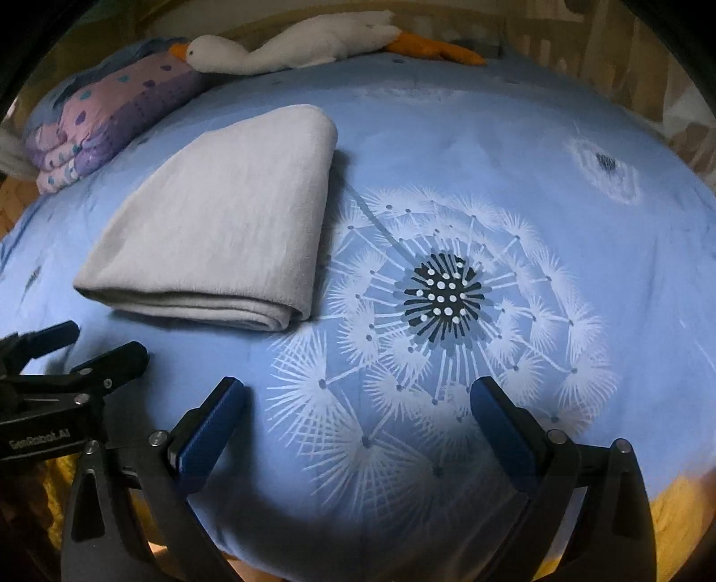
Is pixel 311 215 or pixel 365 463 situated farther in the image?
pixel 311 215

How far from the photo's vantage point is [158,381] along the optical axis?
0.371 ft

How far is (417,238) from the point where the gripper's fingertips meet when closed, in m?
0.083

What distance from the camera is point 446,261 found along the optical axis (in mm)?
143

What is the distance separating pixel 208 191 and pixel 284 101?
324 millimetres

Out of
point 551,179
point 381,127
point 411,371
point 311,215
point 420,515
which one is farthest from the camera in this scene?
point 381,127

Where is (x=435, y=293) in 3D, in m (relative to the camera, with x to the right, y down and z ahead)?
(0.039, -0.004, 0.133)

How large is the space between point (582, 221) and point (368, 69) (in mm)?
588

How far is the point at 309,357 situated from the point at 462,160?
0.681 feet

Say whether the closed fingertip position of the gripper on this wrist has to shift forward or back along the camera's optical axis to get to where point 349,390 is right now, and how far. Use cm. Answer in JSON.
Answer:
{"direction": "back", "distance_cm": 2.3}

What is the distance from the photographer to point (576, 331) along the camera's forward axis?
0.115 metres

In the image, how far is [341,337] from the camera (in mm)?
119

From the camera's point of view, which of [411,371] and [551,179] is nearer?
[411,371]

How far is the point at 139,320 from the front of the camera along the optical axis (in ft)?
0.440

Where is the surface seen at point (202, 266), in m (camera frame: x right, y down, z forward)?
(-0.071, -0.016, 0.112)

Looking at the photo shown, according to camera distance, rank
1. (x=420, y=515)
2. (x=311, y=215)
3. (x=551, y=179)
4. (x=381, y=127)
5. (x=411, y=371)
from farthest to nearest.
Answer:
1. (x=381, y=127)
2. (x=551, y=179)
3. (x=311, y=215)
4. (x=411, y=371)
5. (x=420, y=515)

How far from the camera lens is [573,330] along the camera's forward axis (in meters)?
0.116

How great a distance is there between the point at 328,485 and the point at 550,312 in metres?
0.135

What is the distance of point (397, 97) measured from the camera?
0.309 m

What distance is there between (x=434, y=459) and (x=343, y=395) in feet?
0.143

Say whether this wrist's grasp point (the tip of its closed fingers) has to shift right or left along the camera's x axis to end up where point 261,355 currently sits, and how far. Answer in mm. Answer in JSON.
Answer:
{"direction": "left", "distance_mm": 44}

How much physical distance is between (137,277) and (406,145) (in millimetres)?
237

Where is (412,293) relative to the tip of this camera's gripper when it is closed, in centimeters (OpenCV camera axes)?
(2.6, -4.1, 0.4)

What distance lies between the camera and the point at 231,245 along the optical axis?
0.119 meters

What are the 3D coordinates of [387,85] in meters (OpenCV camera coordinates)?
(0.053, -0.368, 0.363)

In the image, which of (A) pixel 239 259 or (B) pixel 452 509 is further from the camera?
(A) pixel 239 259

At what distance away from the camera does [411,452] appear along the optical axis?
0.090 metres
